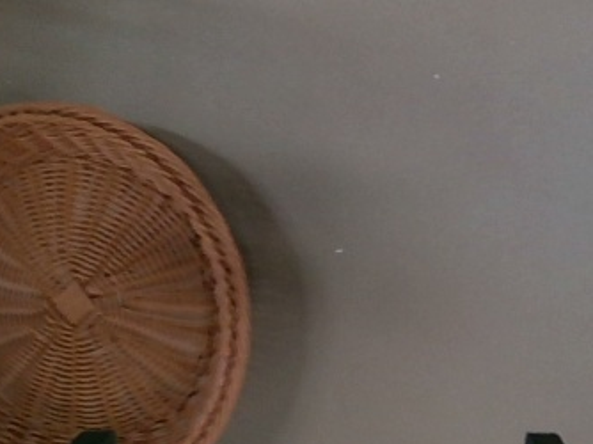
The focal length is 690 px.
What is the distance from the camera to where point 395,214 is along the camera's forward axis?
1.596ft

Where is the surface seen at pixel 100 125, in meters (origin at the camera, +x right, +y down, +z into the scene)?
(-0.129, -0.064, 0.477)

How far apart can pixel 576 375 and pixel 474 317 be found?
82 mm

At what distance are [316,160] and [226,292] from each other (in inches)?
4.49

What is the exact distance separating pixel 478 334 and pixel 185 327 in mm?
213

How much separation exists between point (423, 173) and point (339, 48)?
106mm

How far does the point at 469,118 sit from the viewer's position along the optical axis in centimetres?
46.8

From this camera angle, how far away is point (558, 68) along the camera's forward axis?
1.474 ft

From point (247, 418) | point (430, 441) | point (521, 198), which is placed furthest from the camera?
point (247, 418)

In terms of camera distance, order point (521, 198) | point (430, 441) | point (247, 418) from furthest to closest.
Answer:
point (247, 418) > point (430, 441) > point (521, 198)

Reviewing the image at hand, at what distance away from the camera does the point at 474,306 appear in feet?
1.569

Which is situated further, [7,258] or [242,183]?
[7,258]

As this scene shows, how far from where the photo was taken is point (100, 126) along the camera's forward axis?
0.476 meters

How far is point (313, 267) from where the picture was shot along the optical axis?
1.657ft

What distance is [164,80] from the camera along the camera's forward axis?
52.0cm

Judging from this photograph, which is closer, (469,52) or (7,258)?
(469,52)

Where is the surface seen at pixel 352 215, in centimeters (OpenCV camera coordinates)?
(4.1, -0.4, 49.4)

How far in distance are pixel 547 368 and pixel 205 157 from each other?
0.291m

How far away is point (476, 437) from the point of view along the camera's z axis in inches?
19.16

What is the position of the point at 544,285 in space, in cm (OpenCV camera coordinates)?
(17.3, 4.4, 46.5)

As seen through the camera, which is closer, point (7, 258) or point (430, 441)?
point (430, 441)

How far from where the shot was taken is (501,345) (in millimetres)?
476

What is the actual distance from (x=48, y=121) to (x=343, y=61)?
20.4cm
